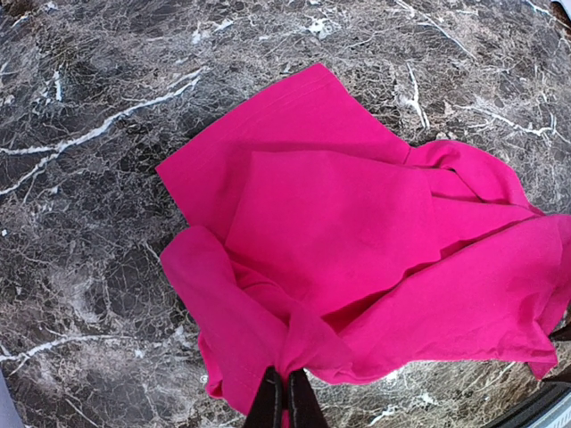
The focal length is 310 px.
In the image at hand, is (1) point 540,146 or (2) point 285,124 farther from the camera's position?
(1) point 540,146

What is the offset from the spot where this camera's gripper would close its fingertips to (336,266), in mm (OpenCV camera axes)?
(38, -19, 112)

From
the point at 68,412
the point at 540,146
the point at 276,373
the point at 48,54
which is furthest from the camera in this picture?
the point at 540,146

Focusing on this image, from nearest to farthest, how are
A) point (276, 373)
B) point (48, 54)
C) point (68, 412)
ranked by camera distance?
point (276, 373) < point (68, 412) < point (48, 54)

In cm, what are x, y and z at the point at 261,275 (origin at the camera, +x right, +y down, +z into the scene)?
(-1.1, 4.1, 20.6)

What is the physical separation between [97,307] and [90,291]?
0.015 m

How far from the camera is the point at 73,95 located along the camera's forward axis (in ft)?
0.762

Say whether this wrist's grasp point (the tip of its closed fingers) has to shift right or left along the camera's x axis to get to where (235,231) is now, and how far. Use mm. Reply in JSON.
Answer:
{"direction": "left", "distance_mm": 32}

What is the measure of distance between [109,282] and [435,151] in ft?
0.995

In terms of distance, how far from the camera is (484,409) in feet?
0.790

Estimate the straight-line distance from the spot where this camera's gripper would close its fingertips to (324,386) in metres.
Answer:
0.170

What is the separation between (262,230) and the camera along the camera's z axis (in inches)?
8.19

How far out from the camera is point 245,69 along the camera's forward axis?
24.7 centimetres

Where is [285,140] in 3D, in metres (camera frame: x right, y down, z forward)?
(0.006, -0.059, 0.239)

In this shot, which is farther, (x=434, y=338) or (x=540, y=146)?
(x=540, y=146)

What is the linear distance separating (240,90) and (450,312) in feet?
0.854

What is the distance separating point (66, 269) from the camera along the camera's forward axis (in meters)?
0.220

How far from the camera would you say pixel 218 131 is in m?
0.235

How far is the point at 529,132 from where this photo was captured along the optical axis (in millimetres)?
272

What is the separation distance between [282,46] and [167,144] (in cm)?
13.6

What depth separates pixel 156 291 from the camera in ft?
0.743

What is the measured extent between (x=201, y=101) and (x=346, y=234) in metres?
0.161

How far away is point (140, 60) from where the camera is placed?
0.240 m

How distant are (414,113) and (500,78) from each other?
0.515 ft

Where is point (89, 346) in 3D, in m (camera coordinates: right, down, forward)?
(-0.165, 0.115, 0.217)

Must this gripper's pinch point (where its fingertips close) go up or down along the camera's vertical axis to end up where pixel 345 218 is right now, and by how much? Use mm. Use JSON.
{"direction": "up", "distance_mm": 52}
